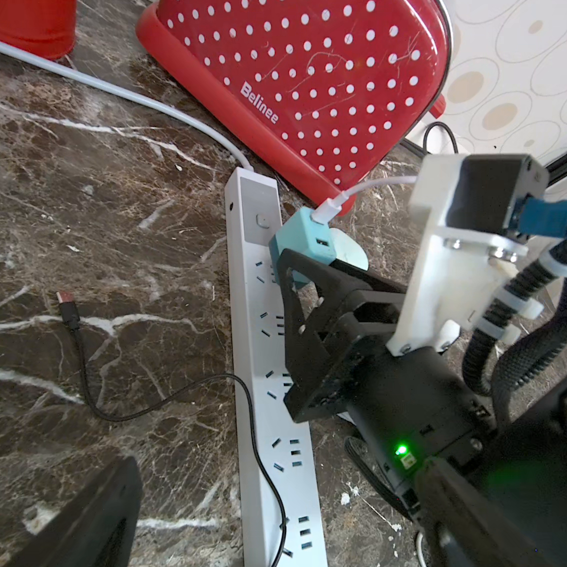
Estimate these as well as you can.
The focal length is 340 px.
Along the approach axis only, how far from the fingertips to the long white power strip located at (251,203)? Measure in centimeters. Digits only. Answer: 23.2
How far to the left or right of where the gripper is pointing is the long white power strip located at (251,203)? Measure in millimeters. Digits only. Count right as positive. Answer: -21
